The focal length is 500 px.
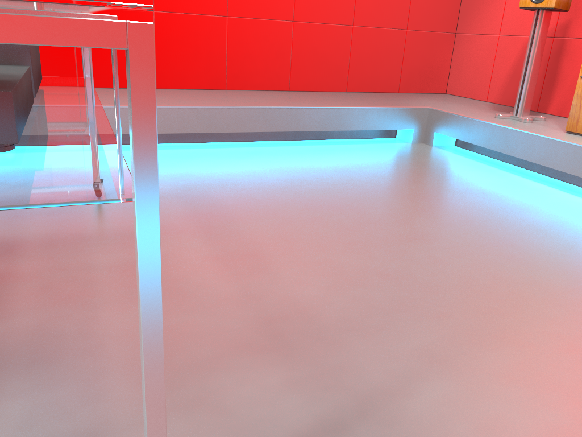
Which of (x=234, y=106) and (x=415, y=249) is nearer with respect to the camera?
(x=415, y=249)

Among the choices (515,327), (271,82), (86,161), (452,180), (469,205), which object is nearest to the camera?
(86,161)

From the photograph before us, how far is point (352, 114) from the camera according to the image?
3.25 meters

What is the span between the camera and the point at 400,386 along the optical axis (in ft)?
3.44

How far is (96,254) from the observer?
5.08 feet

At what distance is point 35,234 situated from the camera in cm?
166

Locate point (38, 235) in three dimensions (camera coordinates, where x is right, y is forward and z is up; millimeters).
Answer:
(-827, 1653, -57)

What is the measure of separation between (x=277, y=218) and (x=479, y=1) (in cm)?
310

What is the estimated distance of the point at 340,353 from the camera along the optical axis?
1144mm

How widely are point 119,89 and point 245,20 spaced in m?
1.00

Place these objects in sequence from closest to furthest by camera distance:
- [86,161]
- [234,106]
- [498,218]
[86,161]
[498,218]
[234,106]

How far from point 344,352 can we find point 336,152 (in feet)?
6.87

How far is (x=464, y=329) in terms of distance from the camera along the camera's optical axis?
127 centimetres

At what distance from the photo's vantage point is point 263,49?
3686mm

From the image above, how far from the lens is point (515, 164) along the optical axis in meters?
3.06

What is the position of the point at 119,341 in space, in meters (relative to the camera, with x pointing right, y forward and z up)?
(-0.39, 1.13, -0.28)

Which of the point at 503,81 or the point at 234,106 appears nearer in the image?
the point at 234,106

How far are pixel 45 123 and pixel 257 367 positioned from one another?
0.65m

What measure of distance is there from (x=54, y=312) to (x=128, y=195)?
78cm

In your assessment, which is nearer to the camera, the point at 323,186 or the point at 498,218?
the point at 498,218

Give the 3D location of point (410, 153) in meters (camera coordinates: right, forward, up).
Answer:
(0.75, 3.19, 0.41)

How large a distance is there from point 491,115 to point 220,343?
2727 millimetres

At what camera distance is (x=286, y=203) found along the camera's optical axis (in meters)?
2.11
